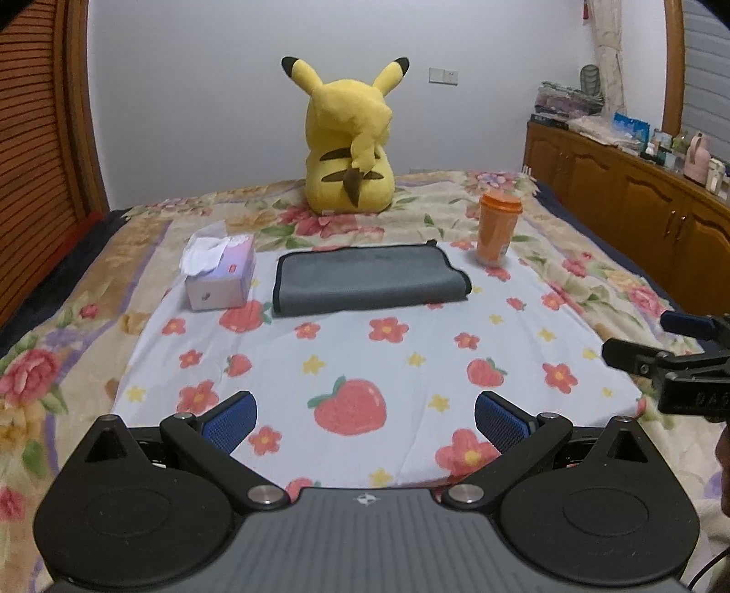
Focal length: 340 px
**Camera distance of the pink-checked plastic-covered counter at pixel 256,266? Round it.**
not found

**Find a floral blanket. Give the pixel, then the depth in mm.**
151,237, 692 mm

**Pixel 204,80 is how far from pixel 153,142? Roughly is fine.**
423 mm

